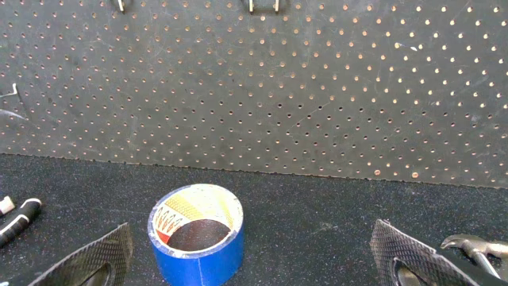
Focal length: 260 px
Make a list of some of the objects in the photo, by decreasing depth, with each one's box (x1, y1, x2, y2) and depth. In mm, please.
1. black tool handle: [0, 198, 41, 248]; 286 mm
2. hammer: [441, 234, 508, 278]; 256 mm
3. blue tape roll: [148, 184, 244, 286]; 216 mm

